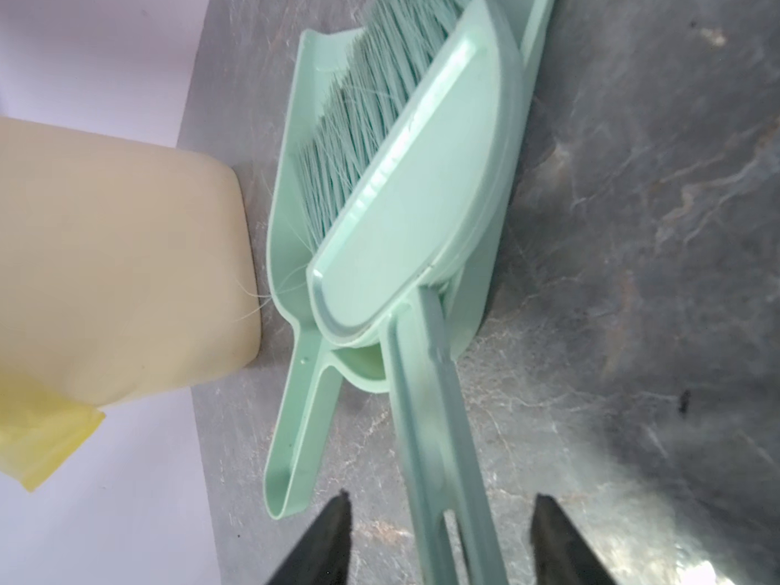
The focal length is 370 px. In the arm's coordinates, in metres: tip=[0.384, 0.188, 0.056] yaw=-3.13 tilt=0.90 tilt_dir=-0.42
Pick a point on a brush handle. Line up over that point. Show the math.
Brush handle: at (443, 473)
Going straight down, the gripper lands at: (437, 517)
Error right in the image ≈ 0.003 m
Error up in the image ≈ 0.013 m
Image right, in the arm's axes = (cos(yaw), sin(yaw)) = (cos(-3.13), sin(-3.13)) = (-1.000, -0.012)
Image up, in the arm's axes = (-sin(yaw), cos(yaw)) = (0.012, -1.000)
Move = error right * image right + error up * image up = 0.003 * (-1.000, -0.012) + 0.013 * (0.012, -1.000) = (-0.003, -0.013) m
Goal = tip + move = (0.384, 0.188) + (-0.003, -0.013) = (0.381, 0.175) m
Distance to move = sqrt((-0.003)^2 + (-0.013)^2) = 0.013 m
Already lined up (within 0.02 m)? 0.013 < 0.02, so yes
